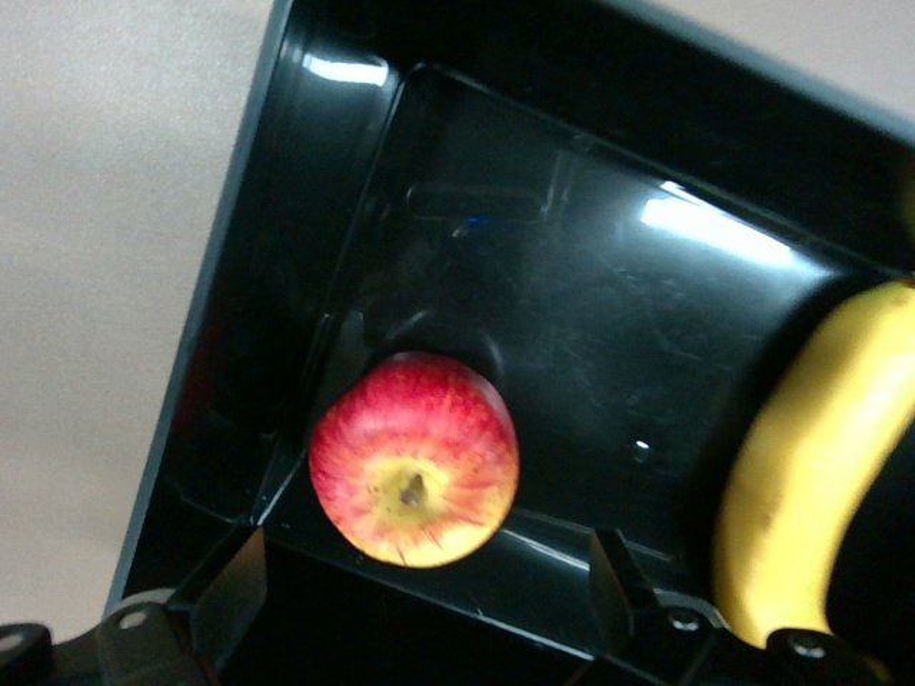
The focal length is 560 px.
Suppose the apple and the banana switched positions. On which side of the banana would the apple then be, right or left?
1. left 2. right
2. right
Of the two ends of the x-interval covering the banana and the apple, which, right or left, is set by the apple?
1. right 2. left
2. left
